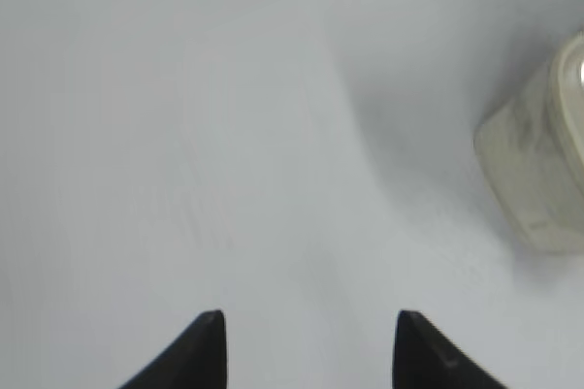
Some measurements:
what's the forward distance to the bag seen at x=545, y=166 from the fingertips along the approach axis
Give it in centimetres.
~20.0 centimeters.
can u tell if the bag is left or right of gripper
Right.
